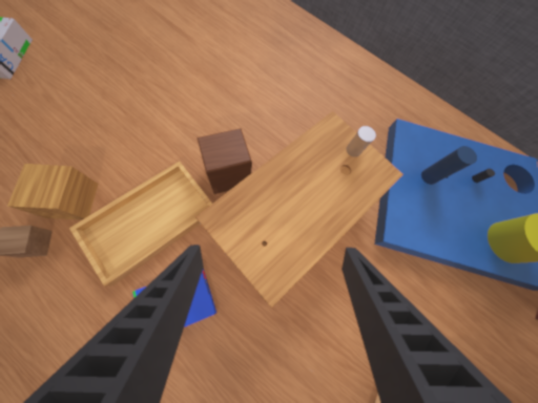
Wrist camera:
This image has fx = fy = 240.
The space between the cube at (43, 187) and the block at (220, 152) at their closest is 0.113 m.
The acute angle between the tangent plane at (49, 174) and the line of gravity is 90 deg.
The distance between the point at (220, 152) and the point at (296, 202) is 0.082 m.
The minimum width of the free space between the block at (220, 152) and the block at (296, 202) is 0.013 m.
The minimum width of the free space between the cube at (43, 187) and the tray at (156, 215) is 0.005 m.
